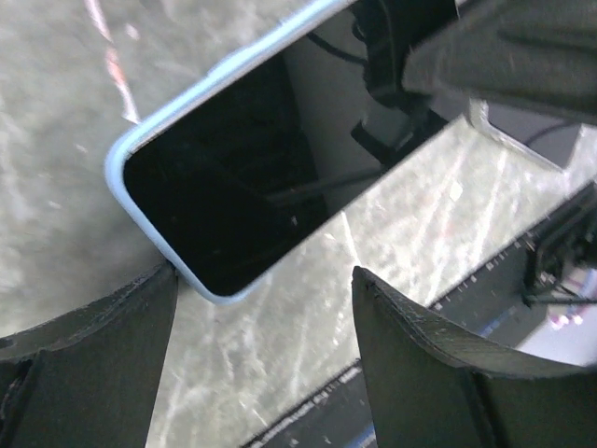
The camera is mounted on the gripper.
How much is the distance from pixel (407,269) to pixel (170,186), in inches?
I get 6.4 in.
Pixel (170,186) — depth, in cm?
Roughly 13.6 cm.
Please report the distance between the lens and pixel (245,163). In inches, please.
Depth: 5.9 in.
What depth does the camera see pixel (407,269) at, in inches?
9.8 in, roughly.
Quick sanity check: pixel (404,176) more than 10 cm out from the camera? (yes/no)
Yes
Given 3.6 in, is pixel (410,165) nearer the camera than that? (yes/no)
No
